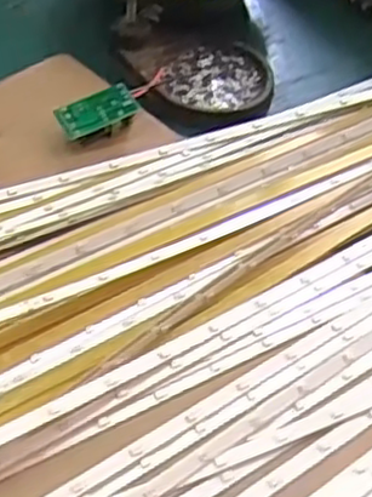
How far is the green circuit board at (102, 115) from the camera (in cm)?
40.3
